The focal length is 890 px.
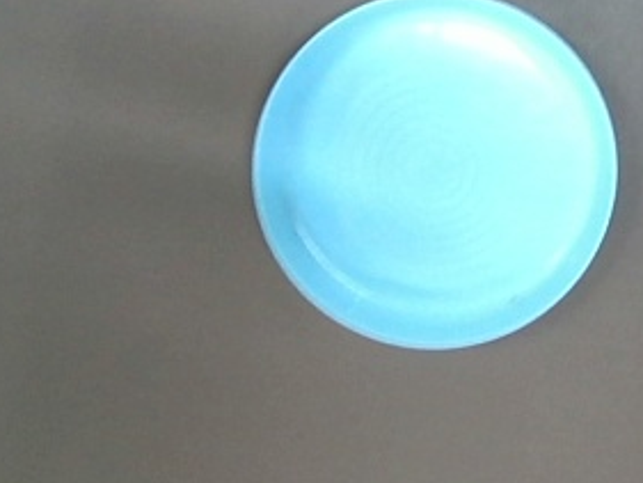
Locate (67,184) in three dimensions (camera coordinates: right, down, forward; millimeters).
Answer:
(-135, -31, 491)

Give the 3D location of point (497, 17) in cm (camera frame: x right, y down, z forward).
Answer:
(8.8, -11.2, 43.2)

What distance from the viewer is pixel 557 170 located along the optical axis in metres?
0.45

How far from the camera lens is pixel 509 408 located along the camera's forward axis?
490mm

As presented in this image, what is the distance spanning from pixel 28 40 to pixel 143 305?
6.04 inches

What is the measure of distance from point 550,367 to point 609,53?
0.17m

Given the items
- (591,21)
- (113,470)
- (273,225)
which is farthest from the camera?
(113,470)

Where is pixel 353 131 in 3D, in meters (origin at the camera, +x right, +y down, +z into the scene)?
(0.018, -0.058, 0.462)

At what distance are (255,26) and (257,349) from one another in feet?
0.58

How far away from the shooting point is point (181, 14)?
461mm

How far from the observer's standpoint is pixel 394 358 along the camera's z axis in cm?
49.2

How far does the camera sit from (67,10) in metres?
0.47

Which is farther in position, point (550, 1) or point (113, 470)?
point (113, 470)

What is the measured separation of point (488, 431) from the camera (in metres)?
0.49

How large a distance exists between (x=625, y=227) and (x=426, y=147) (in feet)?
0.38

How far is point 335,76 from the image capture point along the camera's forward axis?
1.493ft

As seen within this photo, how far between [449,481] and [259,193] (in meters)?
0.20

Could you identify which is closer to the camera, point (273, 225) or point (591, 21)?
point (591, 21)

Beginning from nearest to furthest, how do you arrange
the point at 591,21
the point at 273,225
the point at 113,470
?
the point at 591,21, the point at 273,225, the point at 113,470

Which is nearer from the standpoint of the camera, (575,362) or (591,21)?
(591,21)

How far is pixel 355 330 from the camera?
1.565 ft

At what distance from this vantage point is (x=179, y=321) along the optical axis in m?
0.50

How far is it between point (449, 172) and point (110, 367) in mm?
219
